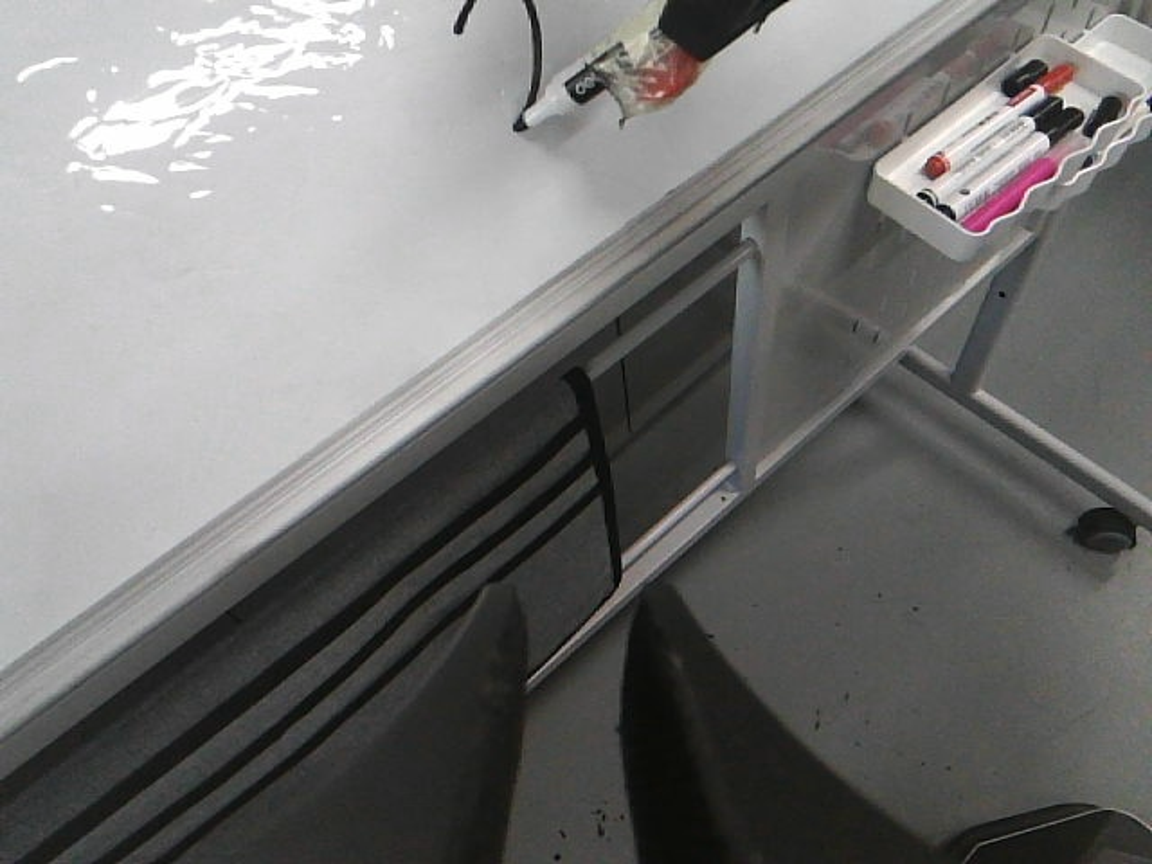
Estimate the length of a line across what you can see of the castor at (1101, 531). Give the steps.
Physical size ≈ 6.1 cm
Endpoints: (1101, 506), (1101, 553)
Size in the image = 553 - 506 = 47 px
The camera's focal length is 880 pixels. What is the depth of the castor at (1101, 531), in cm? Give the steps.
Depth = focal length × physical size / size in the image = 880 × 6.1 / 47 = 114.2 cm
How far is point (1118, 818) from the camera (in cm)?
84.8
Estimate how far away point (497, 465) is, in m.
0.469
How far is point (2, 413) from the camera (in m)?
0.277
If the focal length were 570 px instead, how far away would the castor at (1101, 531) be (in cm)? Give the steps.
Depth = focal length × physical size / size in the image = 570 × 6.1 / 47 = 74.0 cm
